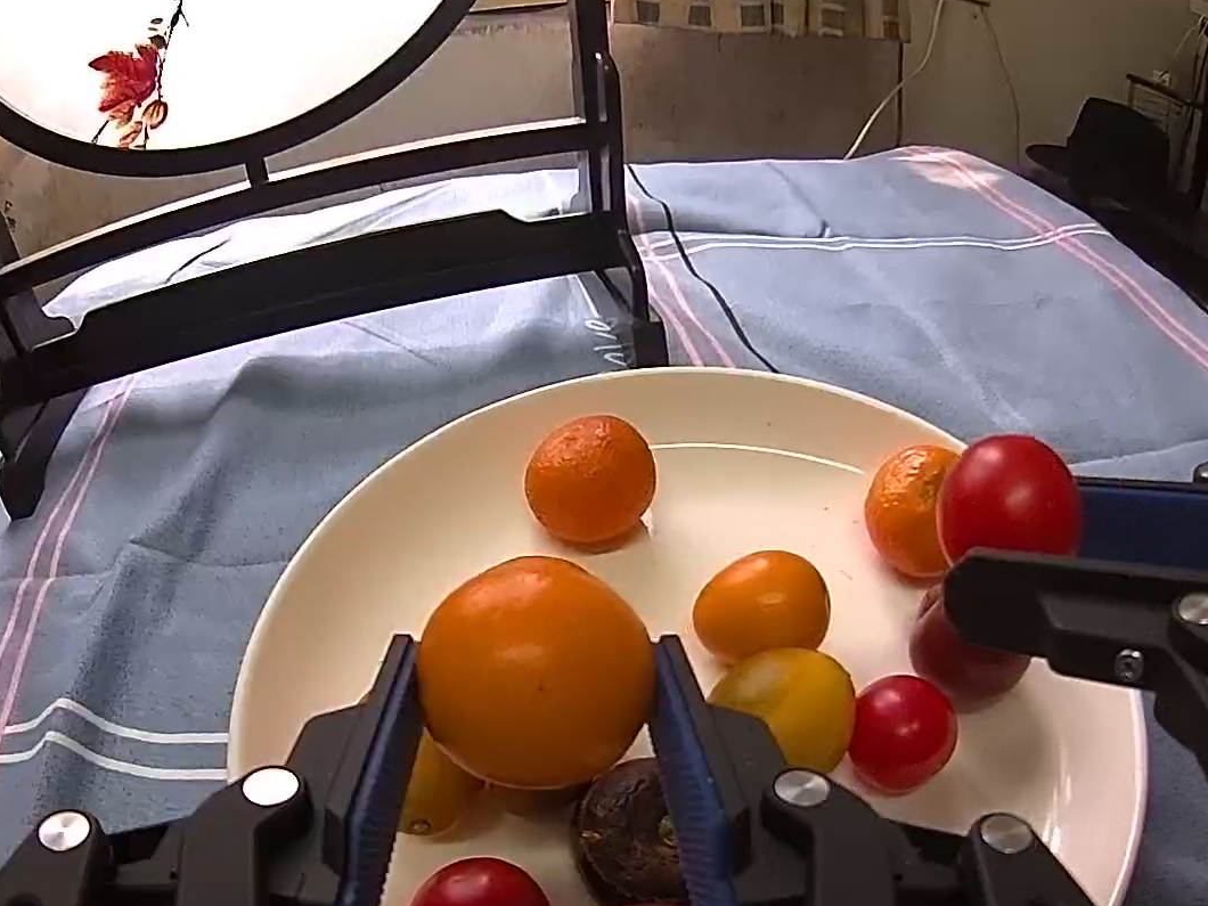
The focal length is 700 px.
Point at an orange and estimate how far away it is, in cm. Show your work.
Position in the image: (532, 661)
Endpoints: (417, 672), (653, 672)
Size in the image = 653 − 417 = 236 px
Actual size ≈ 3.6 cm
Depth = focal length × actual size ÷ size in the image = 700 × 3.6 ÷ 236 = 10.7 cm
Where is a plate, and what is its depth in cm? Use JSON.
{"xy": [760, 460], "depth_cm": 25.0}
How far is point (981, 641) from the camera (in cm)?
10.1
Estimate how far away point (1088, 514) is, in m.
0.106
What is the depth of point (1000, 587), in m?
0.096
